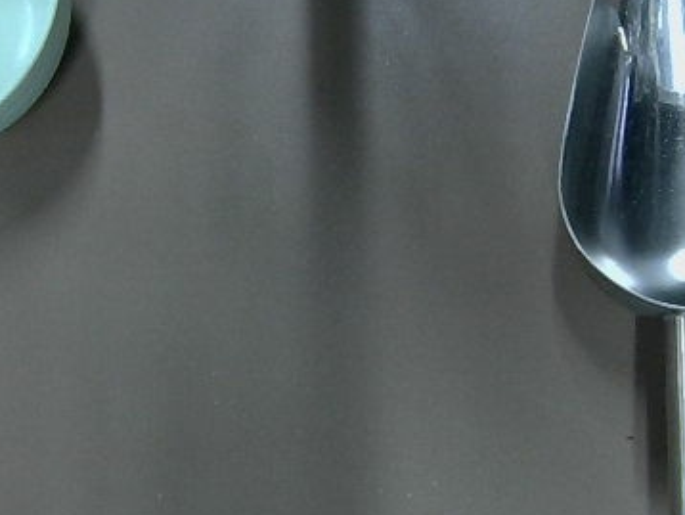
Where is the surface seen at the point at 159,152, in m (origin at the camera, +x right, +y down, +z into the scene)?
(-0.079, -0.045, 0.386)

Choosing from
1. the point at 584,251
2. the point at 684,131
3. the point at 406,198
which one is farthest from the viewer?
the point at 406,198

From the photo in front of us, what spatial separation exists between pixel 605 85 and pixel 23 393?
27.1cm

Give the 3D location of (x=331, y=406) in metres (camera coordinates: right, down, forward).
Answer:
(-0.004, 0.061, 0.361)

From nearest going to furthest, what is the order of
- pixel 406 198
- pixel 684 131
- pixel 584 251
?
pixel 584 251 < pixel 684 131 < pixel 406 198

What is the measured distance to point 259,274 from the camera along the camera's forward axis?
37.3cm

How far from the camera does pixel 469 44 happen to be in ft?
1.25

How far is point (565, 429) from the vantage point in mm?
351

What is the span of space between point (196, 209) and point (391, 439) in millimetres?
127

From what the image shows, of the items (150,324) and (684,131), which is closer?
(684,131)

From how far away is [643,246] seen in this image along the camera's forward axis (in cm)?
33.3

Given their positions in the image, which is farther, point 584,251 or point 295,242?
point 295,242

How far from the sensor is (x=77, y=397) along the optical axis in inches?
14.62

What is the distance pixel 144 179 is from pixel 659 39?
22.2cm

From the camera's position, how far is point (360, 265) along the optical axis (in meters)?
0.37

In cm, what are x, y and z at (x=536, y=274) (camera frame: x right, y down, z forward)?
(8.0, 0.7, 36.2)

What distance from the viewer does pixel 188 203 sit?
1.249 ft

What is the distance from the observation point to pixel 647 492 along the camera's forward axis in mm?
344

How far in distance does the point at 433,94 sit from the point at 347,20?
50 millimetres

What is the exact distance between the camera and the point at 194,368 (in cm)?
36.9

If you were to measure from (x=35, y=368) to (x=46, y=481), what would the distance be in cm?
4.7

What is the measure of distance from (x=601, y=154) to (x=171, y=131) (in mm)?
181
